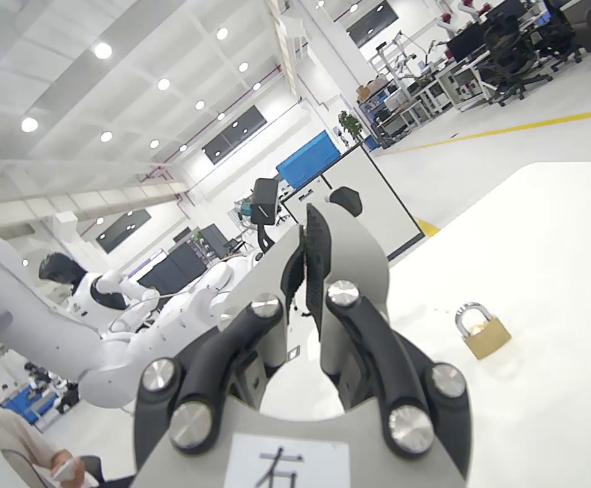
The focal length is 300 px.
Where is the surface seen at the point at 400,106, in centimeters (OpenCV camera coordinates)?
(206.2, -263.6, 551.8)

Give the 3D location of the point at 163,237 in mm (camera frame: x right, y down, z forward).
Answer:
(-2574, -135, 5881)

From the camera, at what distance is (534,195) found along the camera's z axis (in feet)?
1.59

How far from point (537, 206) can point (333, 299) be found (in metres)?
0.53

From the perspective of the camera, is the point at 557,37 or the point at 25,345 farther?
the point at 557,37

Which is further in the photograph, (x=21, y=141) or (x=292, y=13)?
(x=292, y=13)

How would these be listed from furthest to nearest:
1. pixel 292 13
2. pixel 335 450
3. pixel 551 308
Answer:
pixel 292 13 → pixel 551 308 → pixel 335 450

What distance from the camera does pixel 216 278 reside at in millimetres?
460

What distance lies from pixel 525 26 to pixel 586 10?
114.9cm

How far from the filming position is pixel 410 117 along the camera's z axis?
5.61 meters

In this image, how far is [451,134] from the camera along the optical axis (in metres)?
4.13

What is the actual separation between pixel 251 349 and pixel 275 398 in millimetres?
555

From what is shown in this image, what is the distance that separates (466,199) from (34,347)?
2.64 metres

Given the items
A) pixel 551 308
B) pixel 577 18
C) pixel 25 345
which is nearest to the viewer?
pixel 551 308

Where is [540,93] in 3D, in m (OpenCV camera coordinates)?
(2.688, -1.628, 3.028)

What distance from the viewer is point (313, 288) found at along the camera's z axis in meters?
0.12

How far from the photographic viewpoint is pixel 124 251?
576.7 centimetres

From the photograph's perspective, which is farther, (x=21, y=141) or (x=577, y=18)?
(x=21, y=141)

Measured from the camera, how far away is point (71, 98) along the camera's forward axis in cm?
344.7

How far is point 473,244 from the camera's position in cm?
50.2

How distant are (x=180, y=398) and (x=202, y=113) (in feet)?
21.94

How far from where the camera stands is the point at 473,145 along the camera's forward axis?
3222 millimetres

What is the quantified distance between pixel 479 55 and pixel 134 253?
6602 mm
